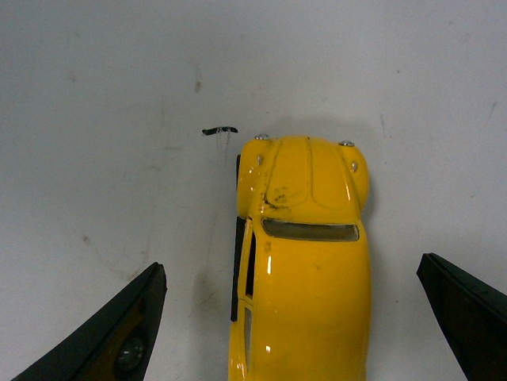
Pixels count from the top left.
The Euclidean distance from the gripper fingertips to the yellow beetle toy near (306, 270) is 11 millimeters.
